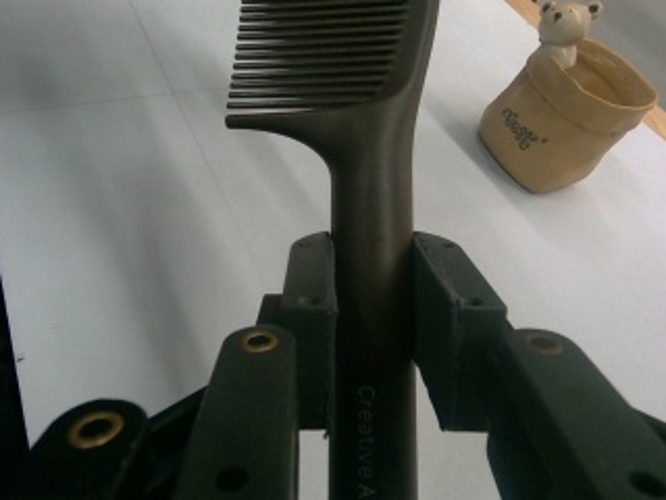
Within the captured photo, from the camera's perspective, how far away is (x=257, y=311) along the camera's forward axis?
21.8 cm

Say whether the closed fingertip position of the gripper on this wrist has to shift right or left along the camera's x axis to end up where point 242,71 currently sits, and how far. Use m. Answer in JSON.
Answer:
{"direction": "left", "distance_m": 0.027}

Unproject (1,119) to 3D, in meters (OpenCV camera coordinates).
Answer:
(-0.184, -0.072, 0.248)

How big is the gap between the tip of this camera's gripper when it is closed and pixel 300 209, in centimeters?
15.4

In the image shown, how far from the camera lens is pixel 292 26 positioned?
0.306 ft

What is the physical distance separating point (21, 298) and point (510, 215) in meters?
0.278

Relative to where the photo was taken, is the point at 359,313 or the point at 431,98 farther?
the point at 431,98

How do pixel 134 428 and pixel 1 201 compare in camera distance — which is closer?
pixel 134 428

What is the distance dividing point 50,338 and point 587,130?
1.001ft

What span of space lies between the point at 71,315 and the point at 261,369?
169mm

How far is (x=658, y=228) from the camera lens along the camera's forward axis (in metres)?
0.329

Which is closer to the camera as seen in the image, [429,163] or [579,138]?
[579,138]

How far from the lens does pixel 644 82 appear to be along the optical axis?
283 millimetres

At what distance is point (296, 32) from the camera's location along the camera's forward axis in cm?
9.3

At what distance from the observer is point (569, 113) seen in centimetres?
27.0

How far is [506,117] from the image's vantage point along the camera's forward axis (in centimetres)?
30.7

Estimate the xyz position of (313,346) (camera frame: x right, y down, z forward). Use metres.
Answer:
(-0.003, 0.015, 0.072)

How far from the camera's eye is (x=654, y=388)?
24.6 cm

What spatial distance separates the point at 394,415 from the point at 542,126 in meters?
0.259

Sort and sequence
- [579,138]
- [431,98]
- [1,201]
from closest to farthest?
[1,201]
[579,138]
[431,98]

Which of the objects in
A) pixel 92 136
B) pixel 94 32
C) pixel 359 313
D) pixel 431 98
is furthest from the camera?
pixel 431 98

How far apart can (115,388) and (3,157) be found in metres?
0.144

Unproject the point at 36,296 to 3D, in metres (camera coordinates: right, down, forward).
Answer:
(-0.131, 0.021, 0.198)

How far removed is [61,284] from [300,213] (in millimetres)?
124

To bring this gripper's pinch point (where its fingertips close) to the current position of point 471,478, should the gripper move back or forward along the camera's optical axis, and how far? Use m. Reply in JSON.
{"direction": "forward", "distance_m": 0.084}

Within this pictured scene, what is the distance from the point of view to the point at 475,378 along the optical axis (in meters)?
0.073

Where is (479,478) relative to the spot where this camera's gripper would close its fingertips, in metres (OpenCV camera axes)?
(0.056, 0.093, 0.085)
